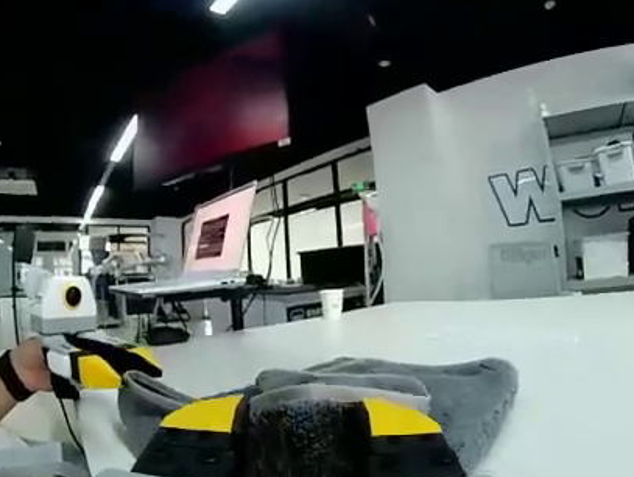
<question>Am I right that the spot at (444, 392) is closer to the camera than the spot at (388, 114), or not? Yes or no?</question>
<answer>Yes</answer>
<question>How far away from the viewer does the spot at (510, 109) sit?</question>
<answer>2.38 m</answer>
<question>What's the distance from my viewpoint to the spot at (363, 455)?</question>
<answer>0.07 m</answer>
